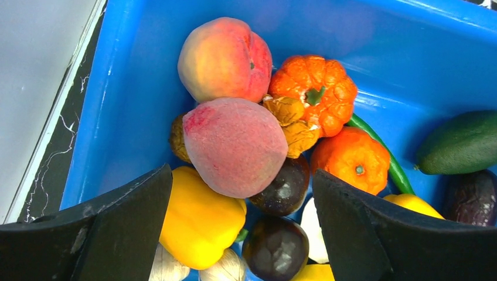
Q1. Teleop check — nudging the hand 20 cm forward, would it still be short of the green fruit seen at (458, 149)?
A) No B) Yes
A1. A

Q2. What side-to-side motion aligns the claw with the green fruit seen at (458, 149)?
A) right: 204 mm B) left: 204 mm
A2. A

